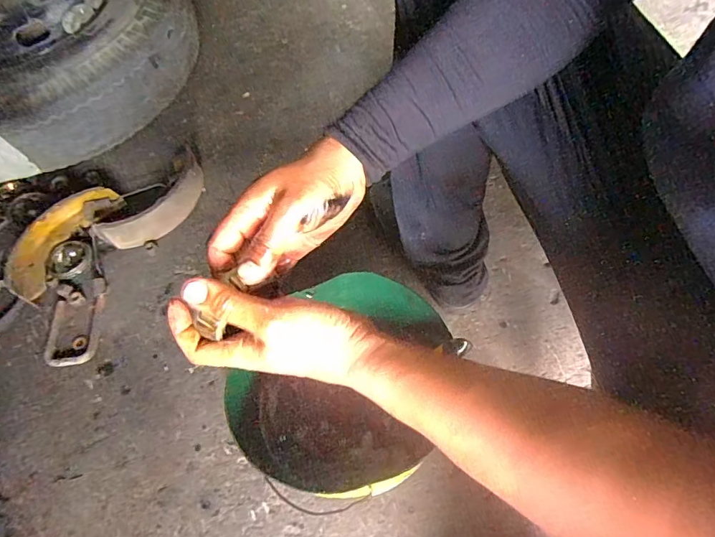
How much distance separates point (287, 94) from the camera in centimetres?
107.2

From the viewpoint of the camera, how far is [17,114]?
2.733ft

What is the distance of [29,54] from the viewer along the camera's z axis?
0.883m

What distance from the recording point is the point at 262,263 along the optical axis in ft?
1.126

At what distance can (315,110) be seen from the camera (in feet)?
3.417

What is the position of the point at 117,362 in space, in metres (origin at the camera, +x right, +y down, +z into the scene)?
(-0.417, 0.162, 0.771)

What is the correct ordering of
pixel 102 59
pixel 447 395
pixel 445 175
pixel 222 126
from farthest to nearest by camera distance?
1. pixel 222 126
2. pixel 102 59
3. pixel 445 175
4. pixel 447 395

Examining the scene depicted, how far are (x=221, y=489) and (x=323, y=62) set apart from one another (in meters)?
0.973

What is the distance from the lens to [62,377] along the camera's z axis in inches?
29.96

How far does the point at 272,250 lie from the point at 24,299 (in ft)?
2.342

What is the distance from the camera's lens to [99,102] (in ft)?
2.970

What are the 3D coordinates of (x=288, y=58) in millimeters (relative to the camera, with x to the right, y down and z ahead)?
(-177, -541, 1145)

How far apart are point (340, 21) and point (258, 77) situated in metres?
0.294

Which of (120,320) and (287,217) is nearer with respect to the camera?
(287,217)

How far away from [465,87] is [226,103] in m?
0.837

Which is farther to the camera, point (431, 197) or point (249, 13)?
point (249, 13)

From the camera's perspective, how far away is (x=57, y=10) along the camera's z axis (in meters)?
0.916

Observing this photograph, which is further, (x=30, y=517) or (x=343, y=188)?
(x=30, y=517)

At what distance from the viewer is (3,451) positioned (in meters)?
0.705

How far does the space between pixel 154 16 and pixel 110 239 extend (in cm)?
49.9

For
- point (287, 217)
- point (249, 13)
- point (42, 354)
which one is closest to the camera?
point (287, 217)

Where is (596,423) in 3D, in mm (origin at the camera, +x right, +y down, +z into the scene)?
(137, 89, 256)

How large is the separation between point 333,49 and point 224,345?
1.016 m
